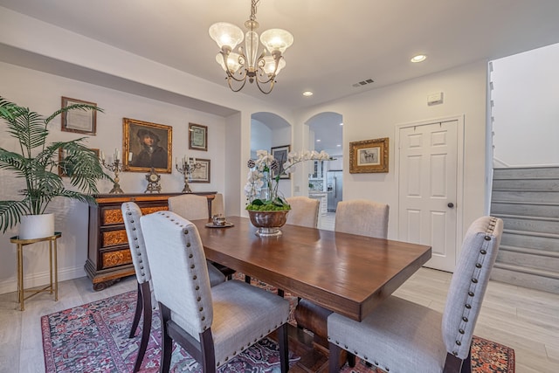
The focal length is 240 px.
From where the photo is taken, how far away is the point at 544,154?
423 centimetres

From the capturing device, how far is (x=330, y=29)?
2338 millimetres

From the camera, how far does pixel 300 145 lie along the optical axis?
4.82 metres

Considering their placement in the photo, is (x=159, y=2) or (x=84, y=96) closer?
(x=159, y=2)

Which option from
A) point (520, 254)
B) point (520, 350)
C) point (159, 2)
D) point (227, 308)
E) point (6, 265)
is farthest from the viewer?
point (520, 254)

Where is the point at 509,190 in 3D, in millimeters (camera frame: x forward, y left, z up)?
(3760, -3615, -69)

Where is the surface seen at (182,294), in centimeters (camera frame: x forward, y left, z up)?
(99, 40, -45)

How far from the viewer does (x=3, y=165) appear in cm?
217

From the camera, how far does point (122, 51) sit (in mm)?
2746

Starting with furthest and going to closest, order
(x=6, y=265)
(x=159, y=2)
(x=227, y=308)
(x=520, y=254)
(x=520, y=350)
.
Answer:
(x=520, y=254) → (x=6, y=265) → (x=159, y=2) → (x=520, y=350) → (x=227, y=308)

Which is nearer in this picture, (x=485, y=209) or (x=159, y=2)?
(x=159, y=2)

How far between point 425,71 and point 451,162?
1.26 meters

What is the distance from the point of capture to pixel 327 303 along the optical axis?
33.7 inches

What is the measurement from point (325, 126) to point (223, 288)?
18.4 feet

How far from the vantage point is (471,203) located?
2.98 meters

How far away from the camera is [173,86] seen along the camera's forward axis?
10.4 ft

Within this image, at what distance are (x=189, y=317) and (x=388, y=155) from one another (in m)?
3.50

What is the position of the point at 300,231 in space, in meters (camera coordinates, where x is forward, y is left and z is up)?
(1.98, -0.18, -0.37)

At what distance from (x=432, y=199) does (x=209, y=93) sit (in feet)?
11.6

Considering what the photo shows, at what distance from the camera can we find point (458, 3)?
6.52 ft

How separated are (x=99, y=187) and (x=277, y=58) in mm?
2743

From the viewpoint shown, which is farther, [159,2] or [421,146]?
[421,146]

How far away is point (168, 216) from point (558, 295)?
3.83m
